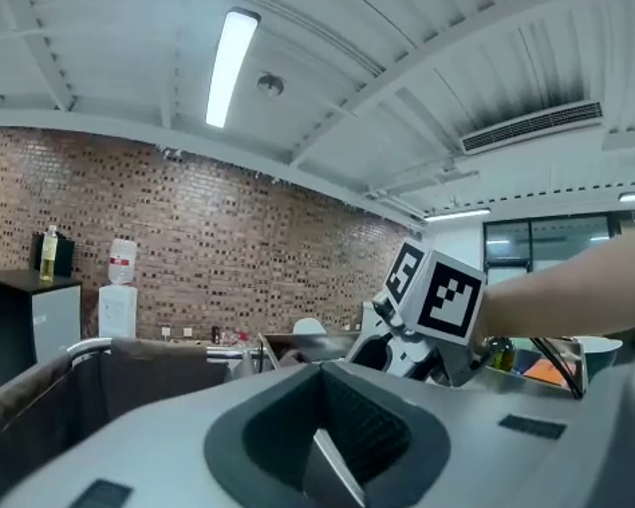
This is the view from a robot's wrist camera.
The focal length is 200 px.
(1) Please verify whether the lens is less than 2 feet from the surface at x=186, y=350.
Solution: Yep
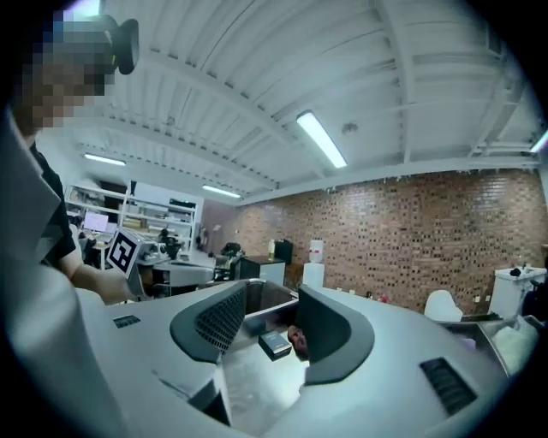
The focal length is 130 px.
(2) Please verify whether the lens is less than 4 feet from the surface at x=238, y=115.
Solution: Nope
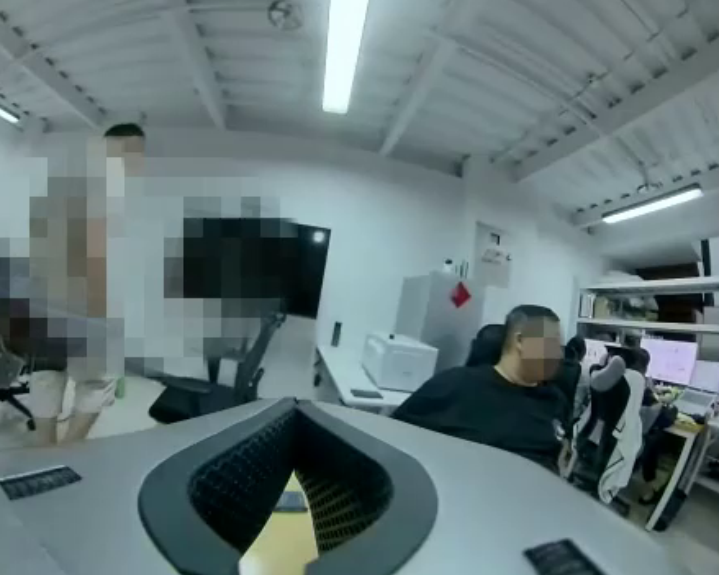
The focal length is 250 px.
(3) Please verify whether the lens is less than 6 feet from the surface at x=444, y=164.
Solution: Nope
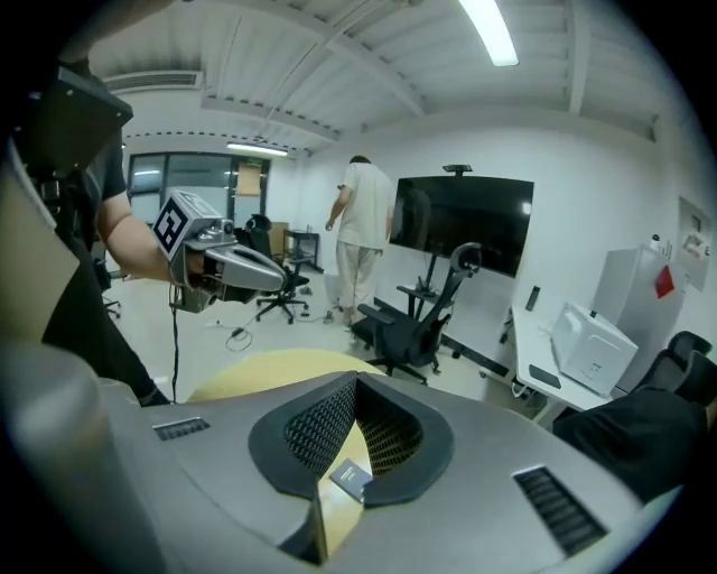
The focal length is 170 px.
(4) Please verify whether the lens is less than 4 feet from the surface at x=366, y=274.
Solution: Nope
